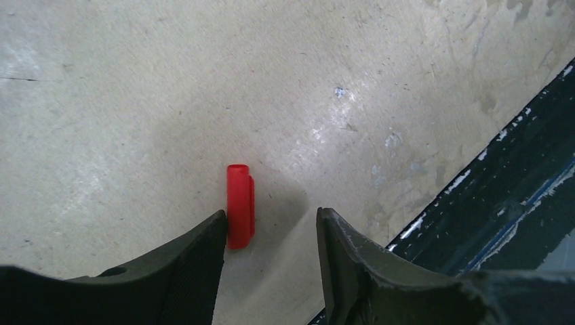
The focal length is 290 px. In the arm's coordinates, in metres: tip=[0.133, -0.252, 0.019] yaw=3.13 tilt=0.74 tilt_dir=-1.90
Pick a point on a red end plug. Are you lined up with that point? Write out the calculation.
Red end plug: at (240, 181)
Going straight down, the gripper lands at: (271, 206)
Gap right in the picture: about -0.017 m
Gap up in the picture: about 0.017 m
Picture right, in the arm's axes = (cos(yaw), sin(yaw)) = (cos(3.13), sin(3.13)) = (-1.000, 0.012)
Picture up, in the arm's axes = (-sin(yaw), cos(yaw)) = (-0.012, -1.000)
Move = gap right * picture right + gap up * picture up = -0.017 * (-1.000, 0.012) + 0.017 * (-0.012, -1.000) = (0.017, -0.017) m
Goal = tip + move = (0.133, -0.252) + (0.017, -0.017) = (0.150, -0.269) m
Length of the move = sqrt(0.017^2 + (-0.017)^2) = 0.024 m
Lined up (within 0.02 m)? 0.024 >= 0.02, so no
